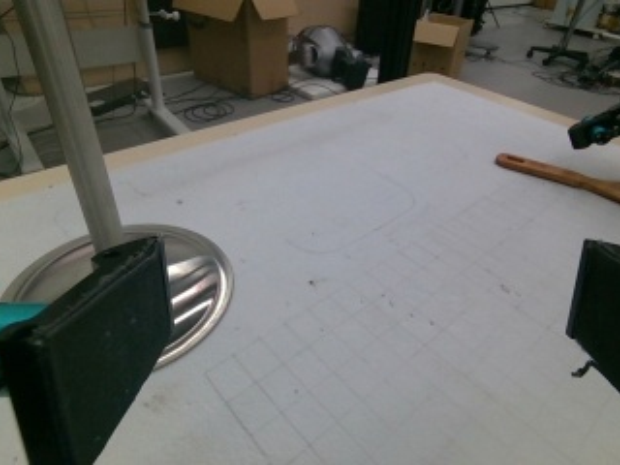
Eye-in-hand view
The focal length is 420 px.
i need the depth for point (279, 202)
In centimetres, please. Point (279, 202) sits about 39.6 centimetres away.
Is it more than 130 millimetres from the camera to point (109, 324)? no
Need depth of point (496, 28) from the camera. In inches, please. Approximately 162.2 inches.
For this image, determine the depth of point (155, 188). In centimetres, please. Looks like 40.6 centimetres.
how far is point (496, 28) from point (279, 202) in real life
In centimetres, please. Close to 464.9 centimetres.
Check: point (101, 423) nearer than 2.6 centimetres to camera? no
